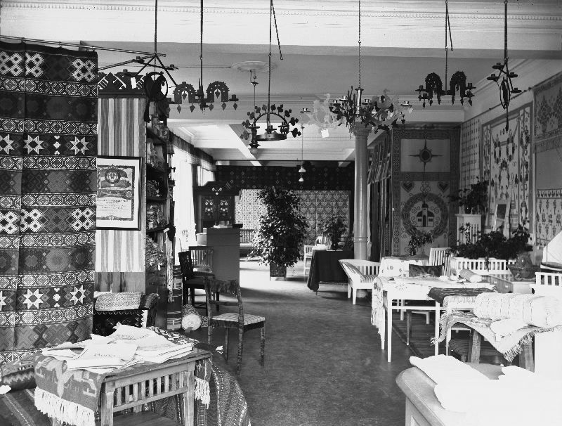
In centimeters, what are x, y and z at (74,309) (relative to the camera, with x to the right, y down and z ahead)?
(-160, 75, 434)

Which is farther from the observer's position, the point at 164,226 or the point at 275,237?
the point at 275,237

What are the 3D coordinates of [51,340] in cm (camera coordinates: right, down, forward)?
(-173, 96, 422)

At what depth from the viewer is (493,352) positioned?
4195 mm

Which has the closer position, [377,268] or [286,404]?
[286,404]

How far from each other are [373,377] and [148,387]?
3.38 meters

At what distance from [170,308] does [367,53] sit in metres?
4.30

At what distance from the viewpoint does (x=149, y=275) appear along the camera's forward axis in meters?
6.32

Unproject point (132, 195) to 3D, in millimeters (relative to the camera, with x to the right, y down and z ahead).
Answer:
(-1585, -184, 5980)

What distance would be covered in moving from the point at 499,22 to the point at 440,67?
2371 mm

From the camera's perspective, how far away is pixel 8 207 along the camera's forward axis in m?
4.10

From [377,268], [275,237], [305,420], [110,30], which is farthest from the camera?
[275,237]

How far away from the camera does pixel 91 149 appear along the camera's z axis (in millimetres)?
4418

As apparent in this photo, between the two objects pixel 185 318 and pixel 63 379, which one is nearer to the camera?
pixel 63 379

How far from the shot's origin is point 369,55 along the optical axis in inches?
254

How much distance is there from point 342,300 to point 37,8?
296 inches

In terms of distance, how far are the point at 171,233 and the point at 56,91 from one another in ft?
12.4

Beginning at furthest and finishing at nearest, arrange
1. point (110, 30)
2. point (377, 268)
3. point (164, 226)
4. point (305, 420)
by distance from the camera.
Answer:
point (377, 268) → point (164, 226) → point (110, 30) → point (305, 420)

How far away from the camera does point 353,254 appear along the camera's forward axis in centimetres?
1233

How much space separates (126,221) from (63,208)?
167cm

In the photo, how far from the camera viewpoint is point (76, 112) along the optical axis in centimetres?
435

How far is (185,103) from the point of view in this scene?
10.9 m

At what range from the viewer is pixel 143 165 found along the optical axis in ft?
19.6
